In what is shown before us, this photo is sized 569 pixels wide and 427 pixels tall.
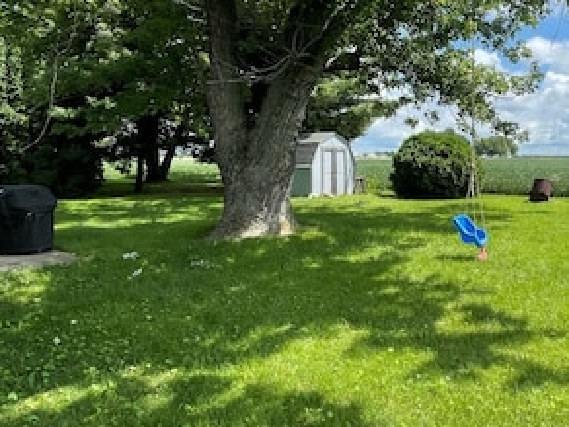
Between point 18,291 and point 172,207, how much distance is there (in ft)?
29.5

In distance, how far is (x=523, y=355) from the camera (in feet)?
13.8

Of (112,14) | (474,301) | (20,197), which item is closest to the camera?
(474,301)

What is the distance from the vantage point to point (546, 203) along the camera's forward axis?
15700 millimetres

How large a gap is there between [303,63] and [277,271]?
398 cm

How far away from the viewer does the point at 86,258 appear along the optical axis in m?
8.97

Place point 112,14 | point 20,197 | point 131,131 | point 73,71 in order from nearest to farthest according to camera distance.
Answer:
point 20,197 → point 112,14 → point 73,71 → point 131,131

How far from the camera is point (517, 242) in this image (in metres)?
8.81

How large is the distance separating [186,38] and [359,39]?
3.54 metres

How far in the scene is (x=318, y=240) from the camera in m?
9.34

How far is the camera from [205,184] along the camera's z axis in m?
26.4

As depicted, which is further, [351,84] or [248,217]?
[351,84]

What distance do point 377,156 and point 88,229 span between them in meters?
46.5

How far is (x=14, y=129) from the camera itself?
19.4 m

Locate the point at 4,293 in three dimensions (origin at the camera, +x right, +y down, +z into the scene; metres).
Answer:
(-2.94, 0.82, 6.99)

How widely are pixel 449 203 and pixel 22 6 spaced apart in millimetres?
11214

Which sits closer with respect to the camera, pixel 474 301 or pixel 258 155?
pixel 474 301

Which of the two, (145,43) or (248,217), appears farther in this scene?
(145,43)

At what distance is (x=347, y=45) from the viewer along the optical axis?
11.5 metres

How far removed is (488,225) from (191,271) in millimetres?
6570

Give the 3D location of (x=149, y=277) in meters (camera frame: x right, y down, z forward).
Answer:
(-1.57, 0.75, 7.43)

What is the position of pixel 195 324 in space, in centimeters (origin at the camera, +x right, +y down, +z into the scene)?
(-76, 102, 559)

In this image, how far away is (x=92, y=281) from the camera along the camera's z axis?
738 cm
